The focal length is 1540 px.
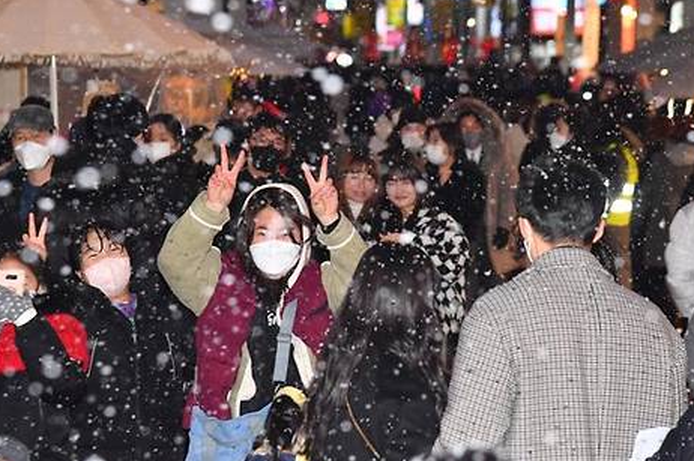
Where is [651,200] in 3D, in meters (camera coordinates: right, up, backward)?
(2.30, 0.23, -11.66)

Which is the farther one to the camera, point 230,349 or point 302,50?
point 302,50

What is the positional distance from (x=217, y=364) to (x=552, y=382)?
184cm

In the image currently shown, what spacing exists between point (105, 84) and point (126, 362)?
1150 centimetres

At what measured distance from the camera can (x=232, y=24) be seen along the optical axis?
1049 inches

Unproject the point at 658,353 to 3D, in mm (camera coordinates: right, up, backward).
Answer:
(984, -389, -4867)

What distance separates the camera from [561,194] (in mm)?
4782

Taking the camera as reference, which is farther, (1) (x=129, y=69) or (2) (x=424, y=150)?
(1) (x=129, y=69)

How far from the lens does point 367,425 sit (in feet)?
16.5

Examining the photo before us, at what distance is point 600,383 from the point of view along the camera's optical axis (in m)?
4.76

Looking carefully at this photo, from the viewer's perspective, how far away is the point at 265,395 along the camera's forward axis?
20.0ft

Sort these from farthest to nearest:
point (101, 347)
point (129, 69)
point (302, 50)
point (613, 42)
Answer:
point (613, 42), point (302, 50), point (129, 69), point (101, 347)

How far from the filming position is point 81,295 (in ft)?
19.4

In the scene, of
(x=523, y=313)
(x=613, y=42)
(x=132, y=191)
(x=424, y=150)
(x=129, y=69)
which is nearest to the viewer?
(x=523, y=313)

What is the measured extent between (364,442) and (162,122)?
645 centimetres

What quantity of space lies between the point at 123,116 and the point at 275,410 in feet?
14.5

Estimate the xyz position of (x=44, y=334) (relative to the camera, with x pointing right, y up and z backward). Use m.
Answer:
(-1.11, -0.38, -5.62)

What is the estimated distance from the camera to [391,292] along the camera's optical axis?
513 cm

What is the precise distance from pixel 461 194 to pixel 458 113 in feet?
11.1

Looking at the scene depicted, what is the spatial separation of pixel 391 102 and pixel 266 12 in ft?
76.1

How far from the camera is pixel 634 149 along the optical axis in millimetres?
13430

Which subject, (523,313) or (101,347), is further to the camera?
(101,347)

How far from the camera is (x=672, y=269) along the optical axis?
26.1ft
